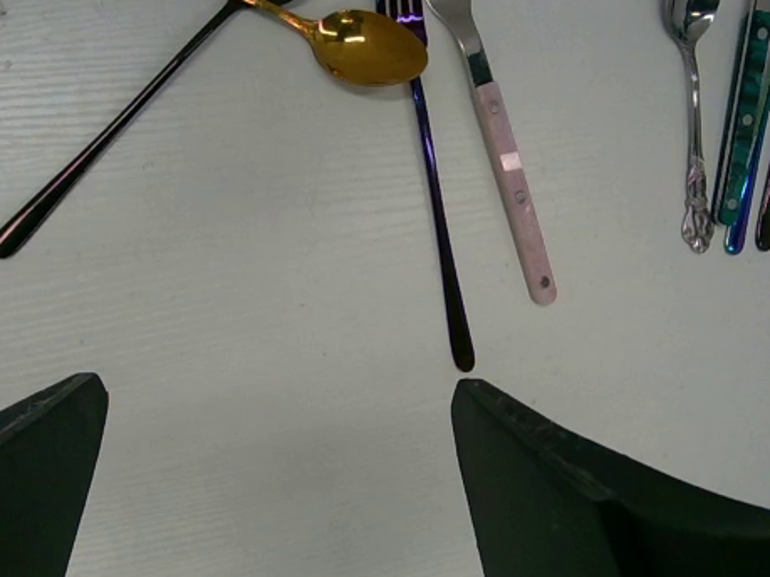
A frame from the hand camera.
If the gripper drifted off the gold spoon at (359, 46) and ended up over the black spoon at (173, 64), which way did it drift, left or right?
left
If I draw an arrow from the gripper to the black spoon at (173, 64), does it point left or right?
left
